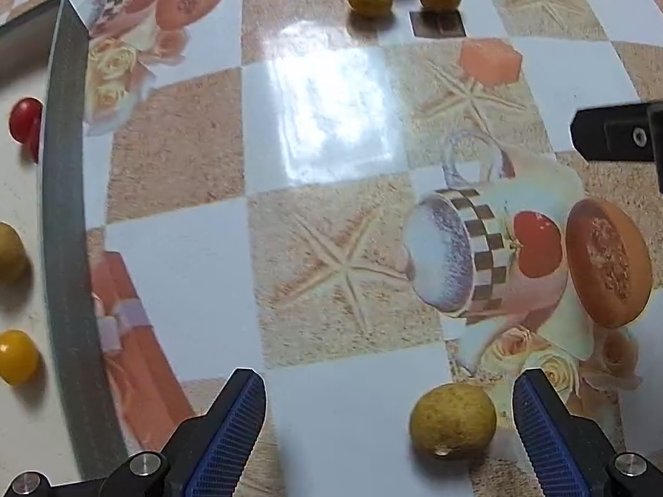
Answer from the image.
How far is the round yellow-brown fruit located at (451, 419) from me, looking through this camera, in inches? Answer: Approximately 4.9 in
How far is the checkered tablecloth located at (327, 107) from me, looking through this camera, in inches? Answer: Approximately 6.9 in
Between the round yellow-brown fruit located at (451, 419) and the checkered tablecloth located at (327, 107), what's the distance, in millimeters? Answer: Approximately 130 mm
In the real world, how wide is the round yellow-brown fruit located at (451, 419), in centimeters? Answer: Approximately 2.7 cm
